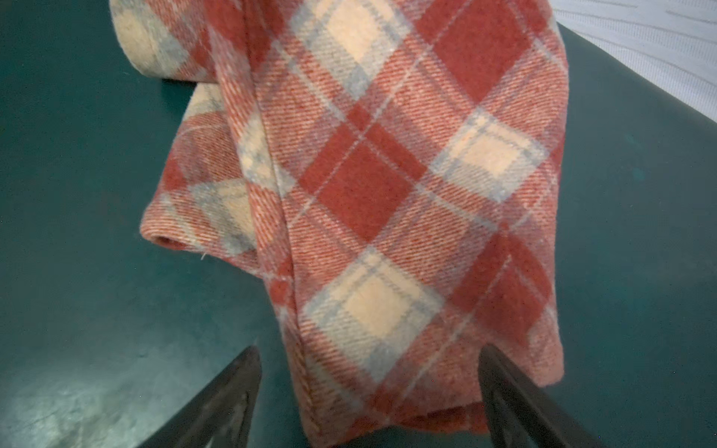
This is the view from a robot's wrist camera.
Prompt: Looking at this photo, would you say the spot at pixel <312, 25> is nearer to the camera than the spot at pixel <106, 100>? (Y/N)
Response: Y

Prompt: I'd like the distance from the camera to the spot at pixel <161, 326>. Reply in plain English.
Response: 12.7 cm from the camera.

Prompt: Which is farther from the spot the photo was taken from, the spot at pixel <69, 65> or the spot at pixel <278, 168>? Reply in plain English.
Response: The spot at pixel <69, 65> is further away.

Prompt: Determine whether the spot at pixel <423, 49> is located at a distance greater than 30 cm from the camera. (Y/N)
Response: N

Prompt: From the camera, how far is the spot at pixel <402, 30>? Reply in plain English.
Response: 13.3 cm.

